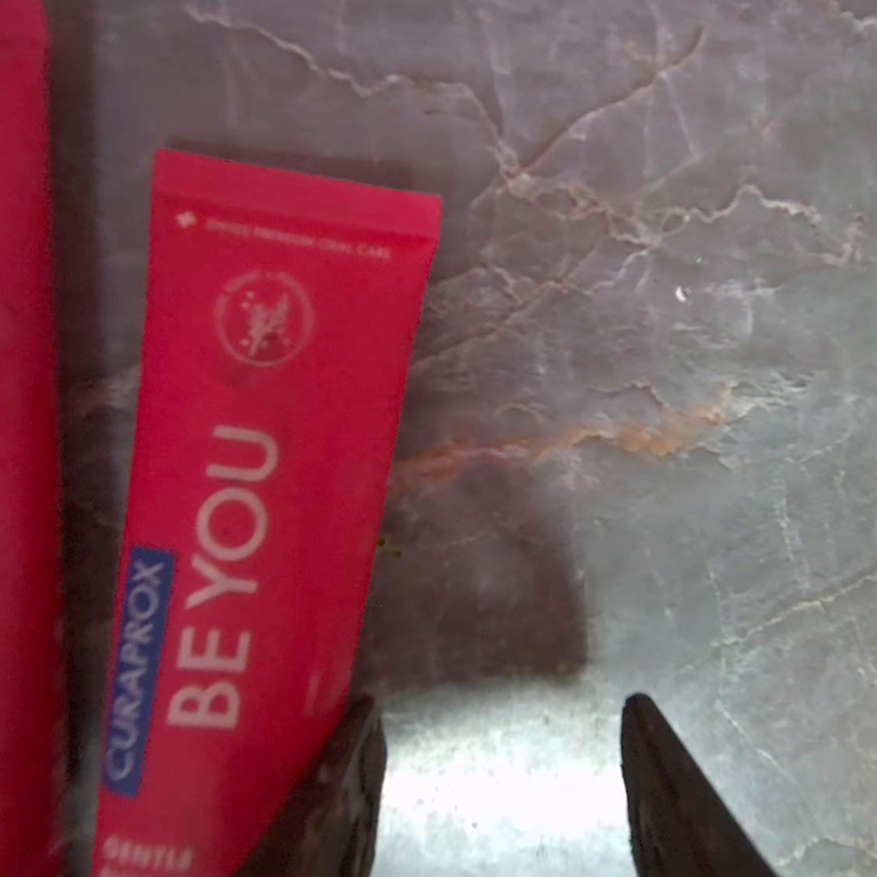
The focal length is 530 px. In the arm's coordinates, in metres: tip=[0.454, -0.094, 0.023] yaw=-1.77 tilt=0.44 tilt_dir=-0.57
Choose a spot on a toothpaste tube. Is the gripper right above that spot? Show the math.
Toothpaste tube: at (343, 262)
Where the gripper would land: (495, 692)
Gap right in the image ~ -0.026 m
Gap up in the image ~ 0.074 m
Image right, in the arm's axes = (cos(yaw), sin(yaw)) = (cos(-1.77), sin(-1.77)) = (-0.198, -0.980)
Image up, in the arm's axes = (-sin(yaw), cos(yaw)) = (0.980, -0.198)
Move = gap right * image right + gap up * image up = -0.026 * (-0.198, -0.980) + 0.074 * (0.980, -0.198) = (0.078, 0.011) m
Goal = tip + move = (0.454, -0.094) + (0.078, 0.011) = (0.532, -0.083) m
Length of the move = sqrt(0.078**2 + 0.011**2) = 0.079 m
Lined up (within 0.02 m)? 0.079 >= 0.02, so no
